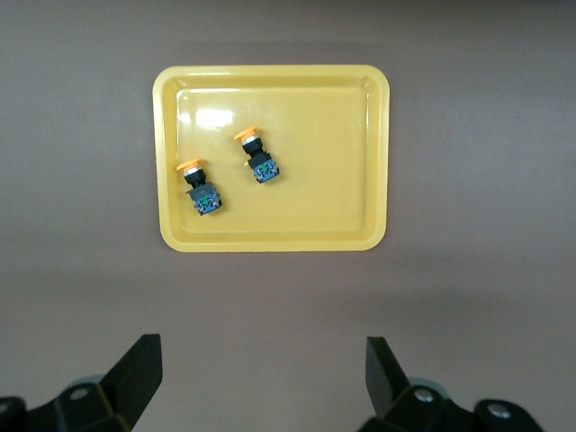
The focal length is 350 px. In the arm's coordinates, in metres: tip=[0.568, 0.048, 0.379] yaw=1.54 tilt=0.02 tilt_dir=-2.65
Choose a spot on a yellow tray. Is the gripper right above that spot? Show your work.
Yellow tray: at (319, 116)
Where the gripper would land: (283, 231)
Offset right in the picture: about 0.056 m
Offset up in the picture: about 0.173 m
Picture right, in the arm's axes = (cos(yaw), sin(yaw)) = (cos(1.54), sin(1.54)) = (0.031, 1.000)
Picture up, in the arm's axes = (-sin(yaw), cos(yaw)) = (-1.000, 0.031)
Move = offset right * picture right + offset up * picture up = 0.056 * (0.031, 1.000) + 0.173 * (-1.000, 0.031) = (-0.171, 0.061) m
Target = tip + move = (0.568, 0.048) + (-0.171, 0.061) = (0.397, 0.109) m
Length of the move = sqrt((-0.171)^2 + 0.061^2) = 0.182 m
Lined up (within 0.02 m)? 0.182 >= 0.02, so no
